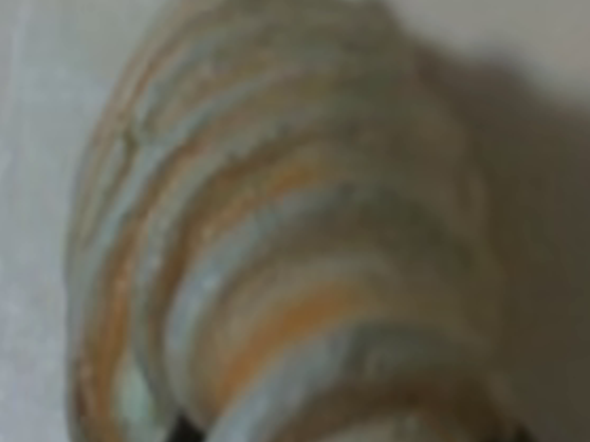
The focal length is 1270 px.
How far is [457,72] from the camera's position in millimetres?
174

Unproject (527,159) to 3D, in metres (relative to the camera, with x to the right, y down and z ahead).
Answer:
(0.031, -0.008, 0.169)

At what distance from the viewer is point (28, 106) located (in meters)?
0.240

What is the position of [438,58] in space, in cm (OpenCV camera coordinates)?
(2.0, -2.3, 17.6)

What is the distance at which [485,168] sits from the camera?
0.569 feet

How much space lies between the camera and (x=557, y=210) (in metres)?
0.167

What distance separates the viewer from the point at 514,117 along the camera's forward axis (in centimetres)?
16.9

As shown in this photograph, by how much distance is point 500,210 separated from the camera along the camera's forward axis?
173mm

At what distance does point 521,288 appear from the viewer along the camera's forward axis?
0.567 feet

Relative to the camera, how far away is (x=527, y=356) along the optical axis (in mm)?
174

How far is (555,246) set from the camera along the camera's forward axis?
16.8cm
